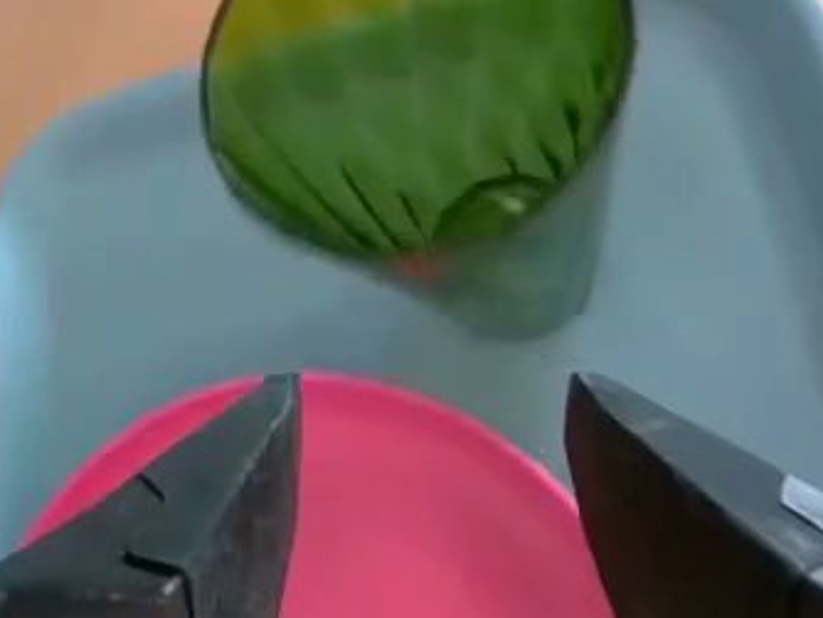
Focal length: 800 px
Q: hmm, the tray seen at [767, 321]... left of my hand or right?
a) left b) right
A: b
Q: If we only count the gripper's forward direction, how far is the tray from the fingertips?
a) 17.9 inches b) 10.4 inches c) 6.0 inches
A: c
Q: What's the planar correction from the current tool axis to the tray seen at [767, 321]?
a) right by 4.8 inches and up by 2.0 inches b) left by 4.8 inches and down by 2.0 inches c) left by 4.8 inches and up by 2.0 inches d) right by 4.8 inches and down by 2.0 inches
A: d
